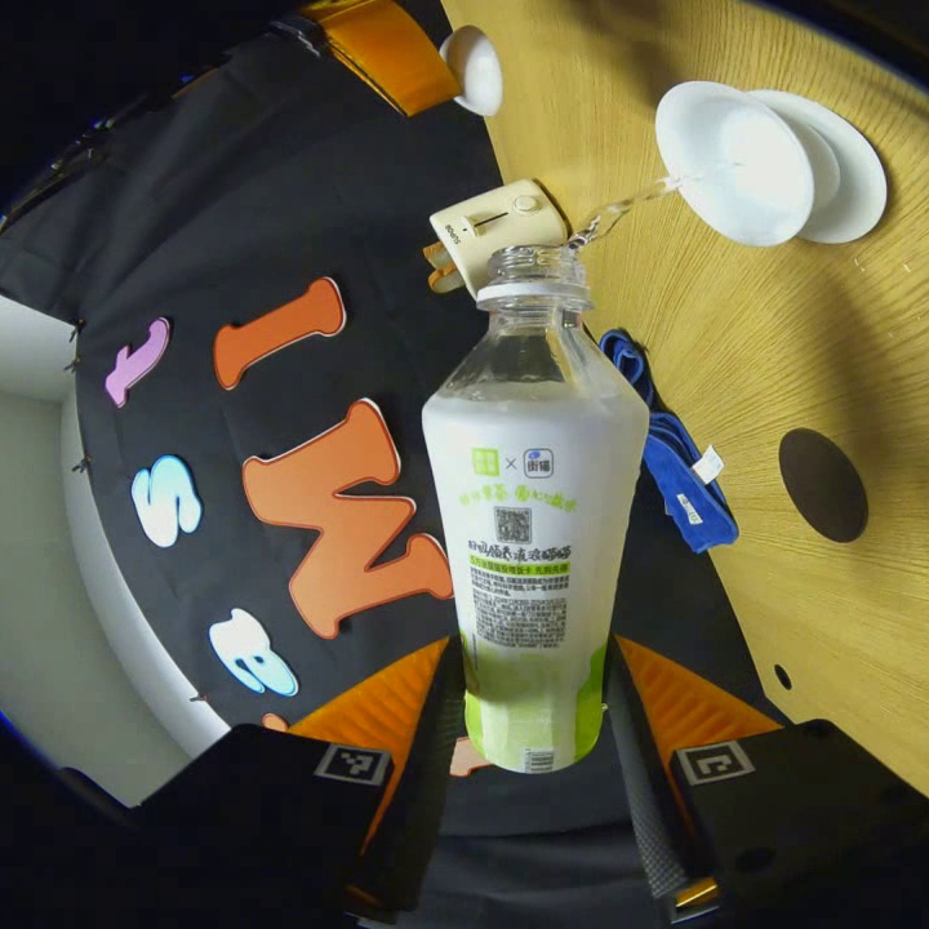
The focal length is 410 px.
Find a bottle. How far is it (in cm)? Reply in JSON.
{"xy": [537, 414], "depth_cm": 8.8}
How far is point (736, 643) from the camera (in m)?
0.593
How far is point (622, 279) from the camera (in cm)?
43.0
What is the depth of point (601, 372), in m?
0.100
